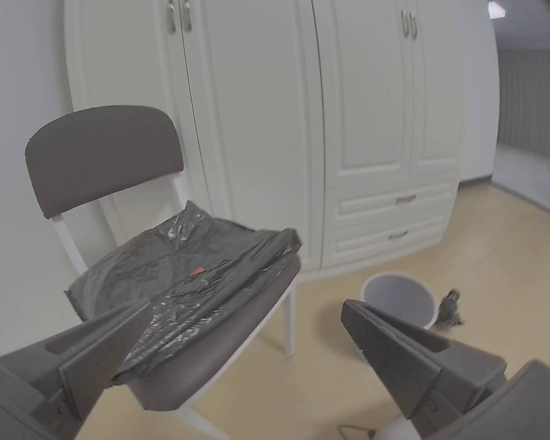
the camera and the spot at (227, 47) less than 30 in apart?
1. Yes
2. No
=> 1
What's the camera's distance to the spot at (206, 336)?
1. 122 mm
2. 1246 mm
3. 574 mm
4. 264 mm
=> 4
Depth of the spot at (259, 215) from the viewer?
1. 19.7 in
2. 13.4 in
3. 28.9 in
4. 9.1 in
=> 3
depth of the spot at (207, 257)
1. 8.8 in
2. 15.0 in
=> 2
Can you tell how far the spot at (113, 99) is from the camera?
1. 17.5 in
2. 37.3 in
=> 1
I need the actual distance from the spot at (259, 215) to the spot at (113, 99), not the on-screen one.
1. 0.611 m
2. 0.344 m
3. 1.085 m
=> 1
